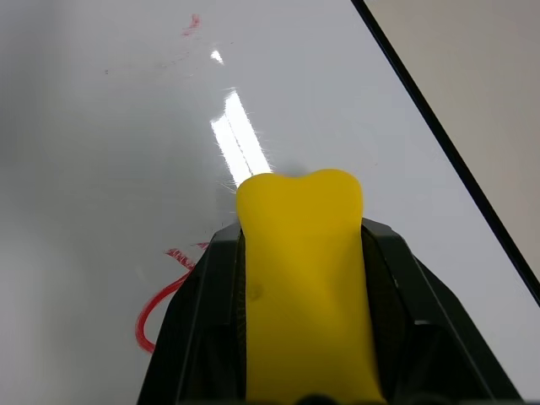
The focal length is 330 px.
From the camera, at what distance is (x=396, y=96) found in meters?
0.130

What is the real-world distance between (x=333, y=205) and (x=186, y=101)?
0.076 metres

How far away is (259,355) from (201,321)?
21 millimetres

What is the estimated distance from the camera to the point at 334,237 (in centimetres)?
8.5

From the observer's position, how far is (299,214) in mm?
89

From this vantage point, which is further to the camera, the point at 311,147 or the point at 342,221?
the point at 311,147

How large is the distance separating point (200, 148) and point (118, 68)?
49 millimetres

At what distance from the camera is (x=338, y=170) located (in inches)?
3.81

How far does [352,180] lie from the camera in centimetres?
9.5

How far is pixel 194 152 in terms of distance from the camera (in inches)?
4.90

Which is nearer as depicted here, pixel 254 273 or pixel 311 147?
pixel 254 273

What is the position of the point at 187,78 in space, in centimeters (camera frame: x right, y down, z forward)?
(-3.1, -5.0, 13.4)

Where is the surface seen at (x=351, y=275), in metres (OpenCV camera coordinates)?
(0.021, 0.018, 0.080)

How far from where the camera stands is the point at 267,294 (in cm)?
7.9

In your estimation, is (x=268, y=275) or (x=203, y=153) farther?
(x=203, y=153)

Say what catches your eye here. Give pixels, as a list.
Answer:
- glossy white black-framed whiteboard (126, 170)

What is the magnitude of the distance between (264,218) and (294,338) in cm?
3.1

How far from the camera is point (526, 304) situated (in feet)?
0.365
